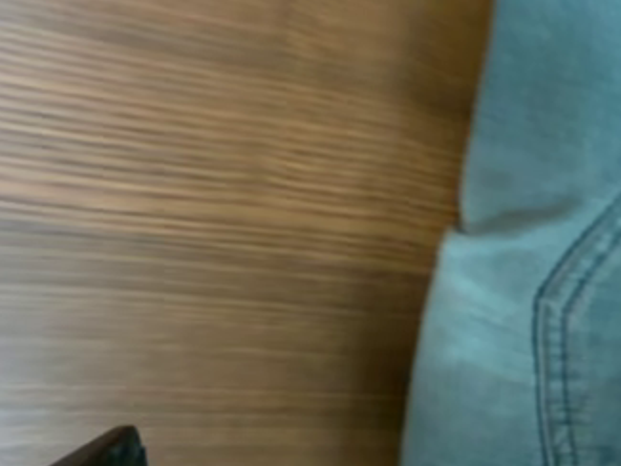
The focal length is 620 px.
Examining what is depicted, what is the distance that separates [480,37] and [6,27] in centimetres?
12.5

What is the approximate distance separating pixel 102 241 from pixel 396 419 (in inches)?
4.35

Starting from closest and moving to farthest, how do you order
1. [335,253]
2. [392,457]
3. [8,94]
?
[8,94] → [335,253] → [392,457]

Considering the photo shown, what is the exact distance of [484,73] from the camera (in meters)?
0.18

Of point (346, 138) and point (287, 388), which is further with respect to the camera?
point (287, 388)

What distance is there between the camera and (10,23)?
165mm

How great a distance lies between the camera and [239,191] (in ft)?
0.60

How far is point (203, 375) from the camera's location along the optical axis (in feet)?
0.65

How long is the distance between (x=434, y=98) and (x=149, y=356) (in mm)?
115

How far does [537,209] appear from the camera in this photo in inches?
7.32

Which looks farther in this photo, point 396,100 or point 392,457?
point 392,457

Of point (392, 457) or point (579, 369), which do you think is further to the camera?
point (392, 457)

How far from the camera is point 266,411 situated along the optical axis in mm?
205

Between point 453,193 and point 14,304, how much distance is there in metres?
0.13

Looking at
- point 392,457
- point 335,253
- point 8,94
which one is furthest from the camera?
point 392,457

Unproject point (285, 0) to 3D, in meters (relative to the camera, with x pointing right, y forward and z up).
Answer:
(-0.006, 0.170, 0.063)

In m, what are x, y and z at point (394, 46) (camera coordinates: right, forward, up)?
(0.024, 0.177, 0.053)

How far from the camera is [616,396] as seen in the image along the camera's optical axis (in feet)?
0.64

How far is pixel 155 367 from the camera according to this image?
0.641 feet

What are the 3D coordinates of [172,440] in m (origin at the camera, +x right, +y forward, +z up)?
(-0.042, 0.203, -0.065)

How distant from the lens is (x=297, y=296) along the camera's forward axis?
0.639 feet

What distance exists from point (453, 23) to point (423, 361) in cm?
10.2

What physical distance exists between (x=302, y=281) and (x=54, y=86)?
0.278 ft
